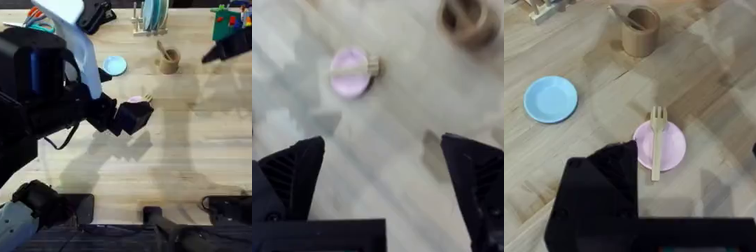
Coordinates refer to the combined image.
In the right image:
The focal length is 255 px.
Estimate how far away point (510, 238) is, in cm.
32.5
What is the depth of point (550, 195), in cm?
34.7
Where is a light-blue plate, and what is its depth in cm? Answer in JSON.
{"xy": [551, 99], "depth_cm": 39.3}
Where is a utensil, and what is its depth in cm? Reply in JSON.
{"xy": [655, 142], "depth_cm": 37.6}
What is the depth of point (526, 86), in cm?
40.2
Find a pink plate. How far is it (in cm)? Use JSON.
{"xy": [670, 146], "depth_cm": 37.9}
